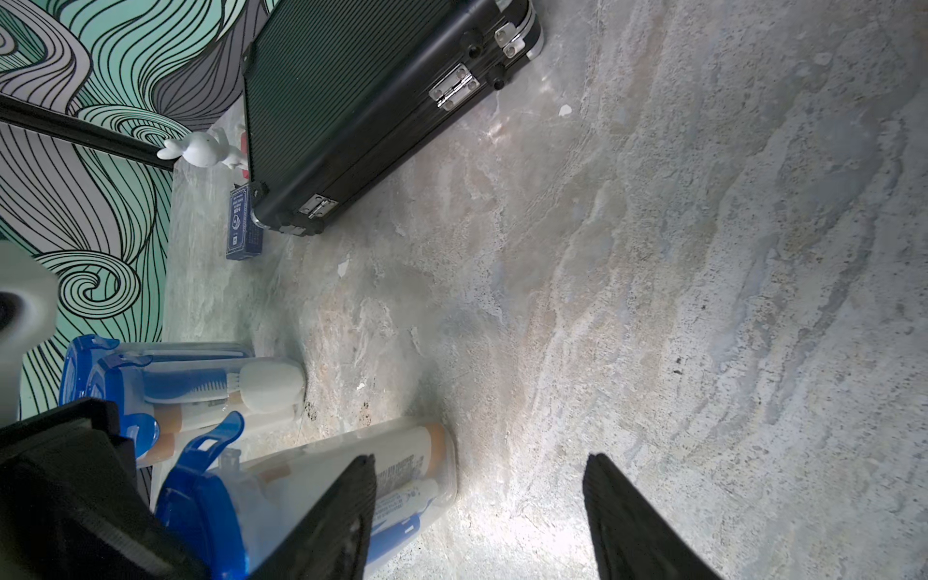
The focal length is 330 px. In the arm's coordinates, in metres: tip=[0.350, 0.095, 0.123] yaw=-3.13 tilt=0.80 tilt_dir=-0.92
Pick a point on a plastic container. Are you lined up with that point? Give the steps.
Plastic container: at (233, 508)
Where the gripper would land if lowered straight down: (581, 404)
Gap right in the image ≈ -0.101 m
Gap up in the image ≈ -0.027 m
Image right, in the arm's axes = (cos(yaw), sin(yaw)) = (cos(-3.13), sin(-3.13)) = (-1.000, -0.012)
Image up, in the arm's axes = (-sin(yaw), cos(yaw)) = (0.012, -1.000)
Move = gap right × image right + gap up × image up = -0.101 × (-1.000, -0.012) + (-0.027) × (0.012, -1.000) = (0.101, 0.028) m
Goal = tip + move = (0.350, 0.095) + (0.101, 0.028) = (0.451, 0.123) m
Length of the move = √(0.101² + 0.028²) = 0.105 m
Lined up (within 0.02 m)? 0.105 ≥ 0.02, so no
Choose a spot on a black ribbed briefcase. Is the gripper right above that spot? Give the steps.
Black ribbed briefcase: at (362, 75)
Where the gripper would land if lowered straight down: (581, 404)
Gap right in the image ≈ -0.137 m
Gap up in the image ≈ 0.220 m
Image right, in the arm's axes = (cos(yaw), sin(yaw)) = (cos(-3.13), sin(-3.13)) = (-1.000, -0.012)
Image up, in the arm's axes = (-sin(yaw), cos(yaw)) = (0.012, -1.000)
Move = gap right × image right + gap up × image up = -0.137 × (-1.000, -0.012) + 0.220 × (0.012, -1.000) = (0.140, -0.218) m
Goal = tip + move = (0.350, 0.095) + (0.140, -0.218) = (0.490, -0.123) m
Length of the move = √(0.140² + (-0.218)²) = 0.259 m
Lined up (within 0.02 m)? 0.259 ≥ 0.02, so no
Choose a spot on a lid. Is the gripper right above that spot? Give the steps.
Lid: at (195, 510)
Where the gripper would land if lowered straight down: (581, 404)
Gap right in the image ≈ -0.112 m
Gap up in the image ≈ -0.027 m
Image right, in the arm's axes = (cos(yaw), sin(yaw)) = (cos(-3.13), sin(-3.13)) = (-1.000, -0.012)
Image up, in the arm's axes = (-sin(yaw), cos(yaw)) = (0.012, -1.000)
Move = gap right × image right + gap up × image up = -0.112 × (-1.000, -0.012) + (-0.027) × (0.012, -1.000) = (0.112, 0.028) m
Goal = tip + move = (0.350, 0.095) + (0.112, 0.028) = (0.462, 0.123) m
Length of the move = √(0.112² + 0.028²) = 0.115 m
Lined up (within 0.02 m)? 0.115 ≥ 0.02, so no
